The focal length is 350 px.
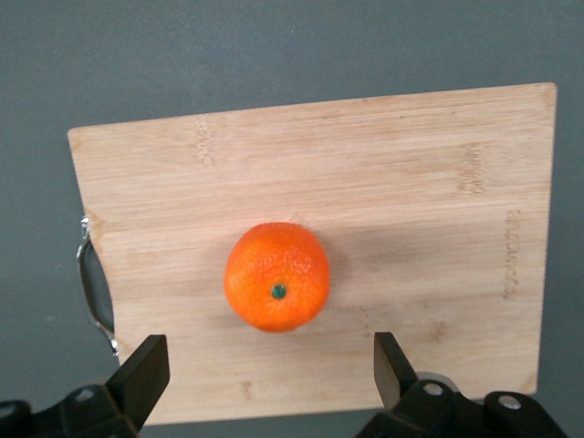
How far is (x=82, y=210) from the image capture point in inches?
10.32

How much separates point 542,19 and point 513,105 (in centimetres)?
6.1

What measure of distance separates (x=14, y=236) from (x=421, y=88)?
1.048ft

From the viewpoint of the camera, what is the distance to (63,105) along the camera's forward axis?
0.25 meters

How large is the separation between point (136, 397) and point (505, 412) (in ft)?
0.38

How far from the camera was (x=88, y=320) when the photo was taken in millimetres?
281

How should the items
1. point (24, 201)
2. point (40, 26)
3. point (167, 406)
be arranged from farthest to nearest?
point (167, 406) > point (24, 201) > point (40, 26)

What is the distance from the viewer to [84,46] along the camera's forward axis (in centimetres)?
23.8

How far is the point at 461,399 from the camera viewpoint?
107mm

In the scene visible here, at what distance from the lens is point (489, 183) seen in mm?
246

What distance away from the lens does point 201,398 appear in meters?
0.28

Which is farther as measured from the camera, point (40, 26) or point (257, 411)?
point (257, 411)

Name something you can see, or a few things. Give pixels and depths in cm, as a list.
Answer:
- orange [276, 276]: 20.5 cm

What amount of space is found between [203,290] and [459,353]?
20.4cm

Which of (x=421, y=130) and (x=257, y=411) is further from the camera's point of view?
(x=257, y=411)

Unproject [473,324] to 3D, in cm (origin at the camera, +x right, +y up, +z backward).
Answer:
(13.7, -7.8, -27.0)

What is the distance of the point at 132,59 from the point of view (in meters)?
0.24

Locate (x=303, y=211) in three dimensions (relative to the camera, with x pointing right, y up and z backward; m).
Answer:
(0.006, 0.008, -0.251)
